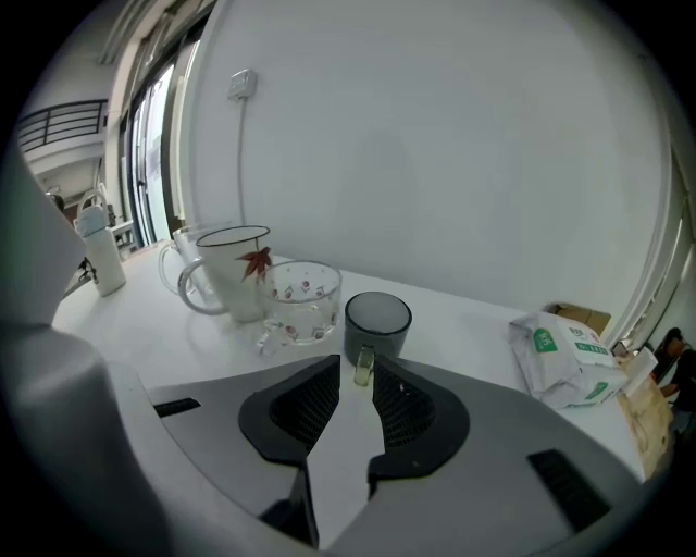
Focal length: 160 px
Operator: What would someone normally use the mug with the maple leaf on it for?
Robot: Drinking beverages
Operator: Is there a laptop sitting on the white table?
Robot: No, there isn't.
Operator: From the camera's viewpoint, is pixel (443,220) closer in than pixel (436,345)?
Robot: No
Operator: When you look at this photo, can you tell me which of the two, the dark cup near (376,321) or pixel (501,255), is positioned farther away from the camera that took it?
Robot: Pixel (501,255).
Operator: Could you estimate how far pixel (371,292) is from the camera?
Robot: It's 14.9 cm away.
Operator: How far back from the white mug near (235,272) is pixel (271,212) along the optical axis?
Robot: Roughly 29.8 cm.
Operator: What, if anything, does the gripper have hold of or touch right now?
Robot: The gripper's jaws look open, and it's unclear whether they are touching the dark cup's handle between their tips.
